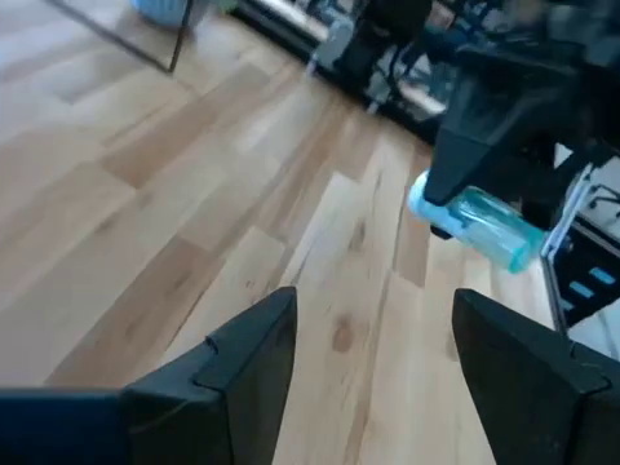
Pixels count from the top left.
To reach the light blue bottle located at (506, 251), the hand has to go right.
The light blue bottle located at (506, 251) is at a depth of 0.190 m.
